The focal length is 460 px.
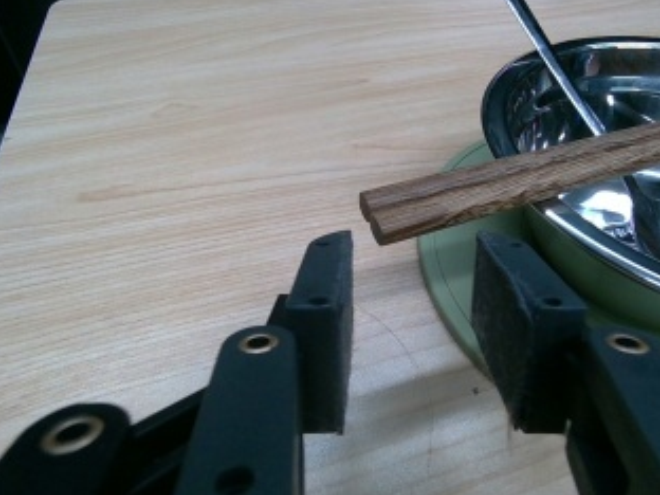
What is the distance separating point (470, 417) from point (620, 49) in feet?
0.48

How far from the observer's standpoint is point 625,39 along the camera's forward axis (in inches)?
6.51

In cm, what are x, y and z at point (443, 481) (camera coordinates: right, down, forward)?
(2.9, 6.0, 11.6)

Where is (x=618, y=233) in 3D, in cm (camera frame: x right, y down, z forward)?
(10.2, -0.5, 15.4)

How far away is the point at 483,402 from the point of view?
129mm

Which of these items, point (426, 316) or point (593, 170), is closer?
point (593, 170)

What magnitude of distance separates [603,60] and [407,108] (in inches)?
3.66

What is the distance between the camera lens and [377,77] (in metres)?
0.25

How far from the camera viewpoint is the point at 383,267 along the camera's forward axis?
0.16 m

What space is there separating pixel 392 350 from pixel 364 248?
4.3cm

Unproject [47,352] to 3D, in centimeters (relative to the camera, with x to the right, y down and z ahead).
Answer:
(-8.5, 3.2, 14.7)

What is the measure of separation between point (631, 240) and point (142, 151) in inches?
7.97

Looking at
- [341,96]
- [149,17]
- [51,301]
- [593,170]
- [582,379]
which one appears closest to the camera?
[582,379]

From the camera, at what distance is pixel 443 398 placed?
130 mm

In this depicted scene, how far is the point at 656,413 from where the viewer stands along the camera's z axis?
52 millimetres

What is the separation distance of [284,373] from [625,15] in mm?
375

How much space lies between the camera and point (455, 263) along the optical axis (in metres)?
0.16

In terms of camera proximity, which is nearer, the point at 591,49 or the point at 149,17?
the point at 591,49

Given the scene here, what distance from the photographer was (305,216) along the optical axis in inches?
7.17

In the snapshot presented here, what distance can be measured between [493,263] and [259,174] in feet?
0.43

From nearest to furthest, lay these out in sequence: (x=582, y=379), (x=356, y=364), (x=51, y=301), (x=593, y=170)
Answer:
(x=582, y=379) < (x=593, y=170) < (x=356, y=364) < (x=51, y=301)

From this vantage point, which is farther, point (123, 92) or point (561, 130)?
point (123, 92)

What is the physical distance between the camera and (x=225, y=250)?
0.564ft
